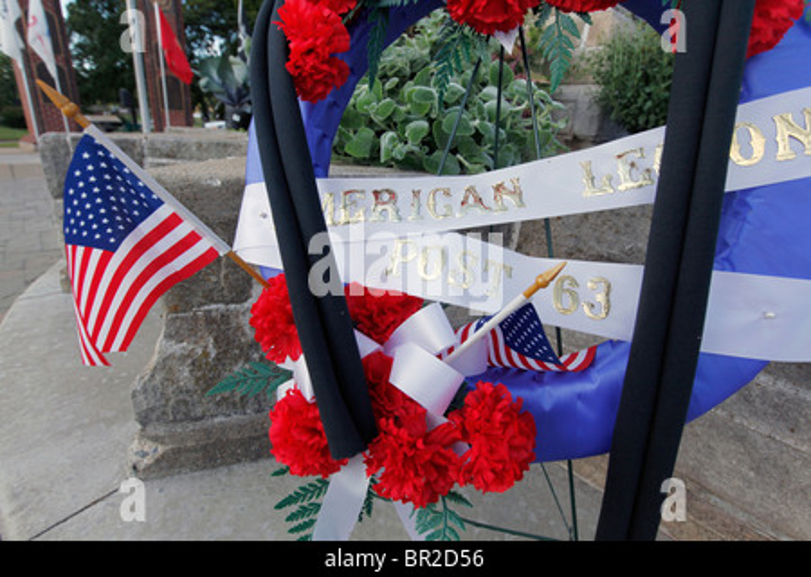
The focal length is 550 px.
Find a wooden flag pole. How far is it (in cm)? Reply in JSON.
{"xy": [87, 123], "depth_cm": 54.3}
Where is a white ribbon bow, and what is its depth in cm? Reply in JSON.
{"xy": [410, 381], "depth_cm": 51.8}
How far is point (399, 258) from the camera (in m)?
0.608
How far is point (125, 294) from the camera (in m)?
0.593
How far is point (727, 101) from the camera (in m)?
0.421
